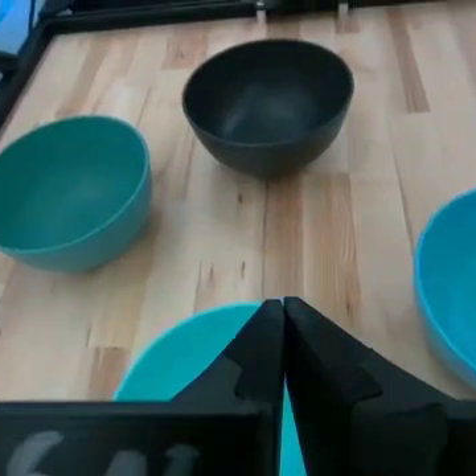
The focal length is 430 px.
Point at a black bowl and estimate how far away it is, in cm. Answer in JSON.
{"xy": [269, 91], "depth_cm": 43.0}
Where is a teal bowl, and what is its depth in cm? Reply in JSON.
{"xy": [60, 197], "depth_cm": 40.5}
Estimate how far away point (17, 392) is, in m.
0.322
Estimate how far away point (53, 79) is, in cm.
56.0
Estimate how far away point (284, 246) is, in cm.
36.9
